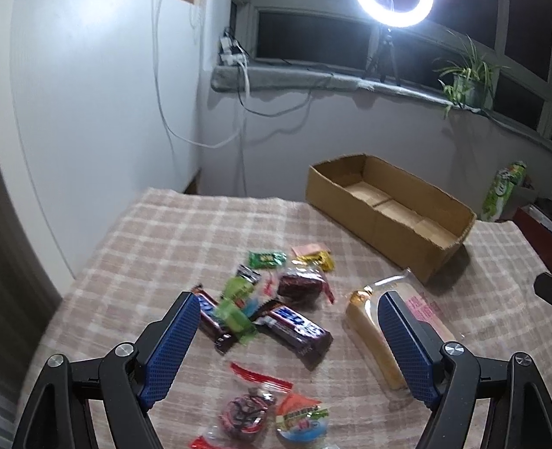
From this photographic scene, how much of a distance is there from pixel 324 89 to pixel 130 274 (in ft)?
2.241

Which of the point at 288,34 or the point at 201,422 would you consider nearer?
the point at 201,422

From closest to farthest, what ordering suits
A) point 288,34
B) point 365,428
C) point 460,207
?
1. point 365,428
2. point 460,207
3. point 288,34

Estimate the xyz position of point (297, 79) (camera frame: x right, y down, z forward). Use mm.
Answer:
(56, -412, 679)

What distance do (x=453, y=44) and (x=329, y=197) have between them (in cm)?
158.7

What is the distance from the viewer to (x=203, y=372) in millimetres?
210

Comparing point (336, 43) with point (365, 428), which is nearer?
point (365, 428)

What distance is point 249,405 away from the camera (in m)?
0.167

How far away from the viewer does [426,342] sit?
0.072m

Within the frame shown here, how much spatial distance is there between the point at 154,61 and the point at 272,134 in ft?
1.438

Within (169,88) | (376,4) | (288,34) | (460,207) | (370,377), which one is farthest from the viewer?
(288,34)

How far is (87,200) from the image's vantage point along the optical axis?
1.024 ft

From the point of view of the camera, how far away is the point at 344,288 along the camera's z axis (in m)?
0.306

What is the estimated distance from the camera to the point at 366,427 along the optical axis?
169 mm

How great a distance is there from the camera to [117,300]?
262 millimetres

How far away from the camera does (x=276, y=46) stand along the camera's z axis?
1.265m

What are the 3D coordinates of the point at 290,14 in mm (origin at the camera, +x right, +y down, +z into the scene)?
(63, -1161, 1140)

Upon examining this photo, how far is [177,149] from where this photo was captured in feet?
2.090

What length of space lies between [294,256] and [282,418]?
20.9 centimetres

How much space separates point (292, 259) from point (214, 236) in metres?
0.115

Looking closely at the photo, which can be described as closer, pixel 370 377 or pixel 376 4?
pixel 370 377

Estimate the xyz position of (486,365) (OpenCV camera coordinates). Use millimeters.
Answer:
(67, 46, 57)

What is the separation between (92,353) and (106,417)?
7.3 centimetres
